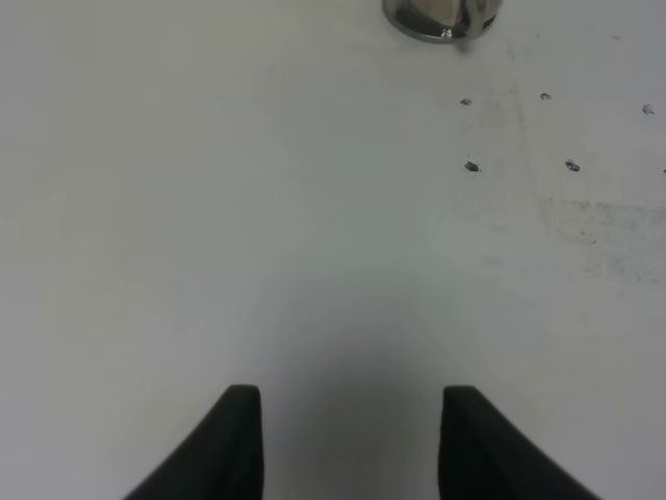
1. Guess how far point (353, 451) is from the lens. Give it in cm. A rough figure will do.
Maybe 31 centimetres.
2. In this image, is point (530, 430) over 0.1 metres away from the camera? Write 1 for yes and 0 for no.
1
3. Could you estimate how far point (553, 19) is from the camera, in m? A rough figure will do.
0.53 metres.
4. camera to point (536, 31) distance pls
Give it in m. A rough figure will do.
Close to 0.52 metres.
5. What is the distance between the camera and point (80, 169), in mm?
Point (80, 169) sits about 408 millimetres away.
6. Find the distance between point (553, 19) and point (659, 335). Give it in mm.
I'd say 294 millimetres.
